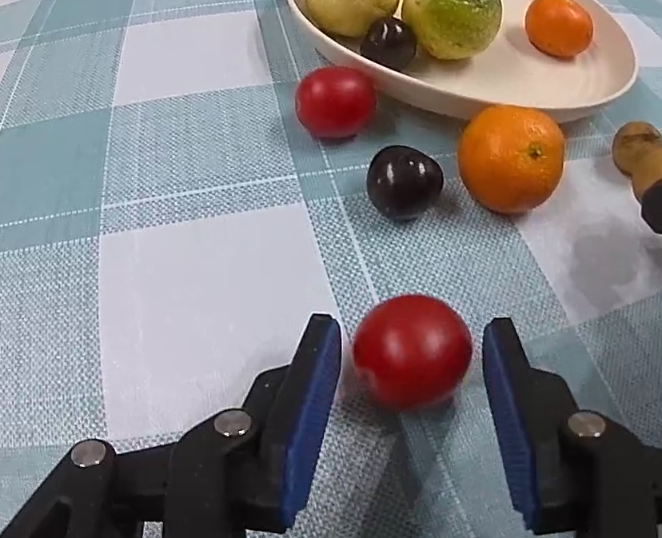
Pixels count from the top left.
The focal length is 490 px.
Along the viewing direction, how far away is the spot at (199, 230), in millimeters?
167 mm
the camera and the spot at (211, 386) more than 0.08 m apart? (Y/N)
Y
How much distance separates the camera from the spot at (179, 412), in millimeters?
133 mm
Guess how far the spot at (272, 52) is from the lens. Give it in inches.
9.0 in
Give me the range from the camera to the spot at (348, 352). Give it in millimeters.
146 mm
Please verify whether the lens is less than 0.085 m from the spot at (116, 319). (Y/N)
N
